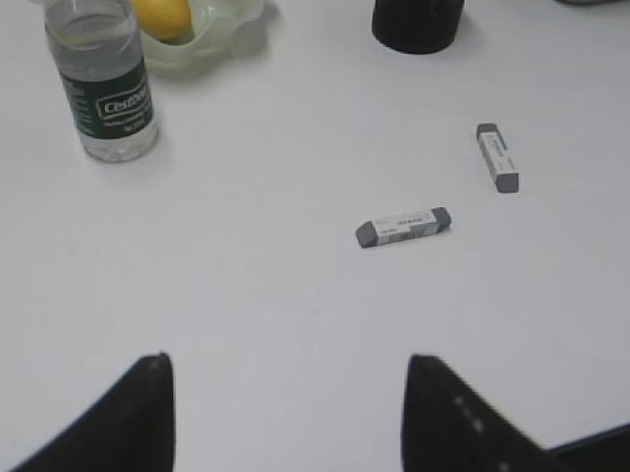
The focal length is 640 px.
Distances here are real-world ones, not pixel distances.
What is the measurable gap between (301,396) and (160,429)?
0.27 meters

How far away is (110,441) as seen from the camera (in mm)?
85

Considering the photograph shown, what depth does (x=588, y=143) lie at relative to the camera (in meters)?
0.52

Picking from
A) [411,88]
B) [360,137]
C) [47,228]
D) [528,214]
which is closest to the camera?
[47,228]

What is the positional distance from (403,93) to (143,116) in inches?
8.62

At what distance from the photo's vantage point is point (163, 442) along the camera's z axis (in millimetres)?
109

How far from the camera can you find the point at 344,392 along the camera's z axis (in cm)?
37.2

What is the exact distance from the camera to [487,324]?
16.05 inches

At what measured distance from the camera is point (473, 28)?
614 mm

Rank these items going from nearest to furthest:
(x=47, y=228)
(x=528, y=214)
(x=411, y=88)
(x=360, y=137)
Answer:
1. (x=47, y=228)
2. (x=528, y=214)
3. (x=360, y=137)
4. (x=411, y=88)

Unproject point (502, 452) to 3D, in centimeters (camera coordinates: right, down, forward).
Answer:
(2.4, 2.8, 8.6)

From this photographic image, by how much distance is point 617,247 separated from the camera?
1.492ft

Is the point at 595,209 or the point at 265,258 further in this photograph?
the point at 595,209

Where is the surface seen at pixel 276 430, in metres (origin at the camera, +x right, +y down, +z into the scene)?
(-0.021, 0.107, 0.355)

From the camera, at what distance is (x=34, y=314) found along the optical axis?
1.277 ft

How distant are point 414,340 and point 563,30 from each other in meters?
0.38

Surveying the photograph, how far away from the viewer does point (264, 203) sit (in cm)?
45.9

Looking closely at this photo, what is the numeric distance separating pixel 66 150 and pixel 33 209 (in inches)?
2.41

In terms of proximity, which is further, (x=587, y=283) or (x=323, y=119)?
(x=323, y=119)

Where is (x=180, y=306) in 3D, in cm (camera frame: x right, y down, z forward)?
(-8.4, 4.4, 40.0)

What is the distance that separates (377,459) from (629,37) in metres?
0.48

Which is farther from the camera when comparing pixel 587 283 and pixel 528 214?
pixel 528 214

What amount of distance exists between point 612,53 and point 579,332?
0.31 meters
